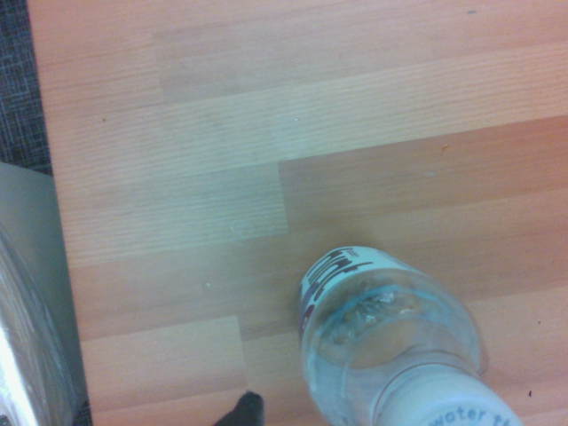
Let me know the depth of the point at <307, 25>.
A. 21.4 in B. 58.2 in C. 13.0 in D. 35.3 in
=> C.
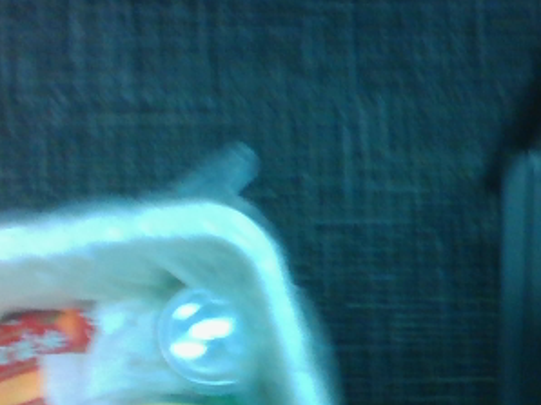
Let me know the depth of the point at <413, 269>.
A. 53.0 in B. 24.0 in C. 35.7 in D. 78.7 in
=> C.
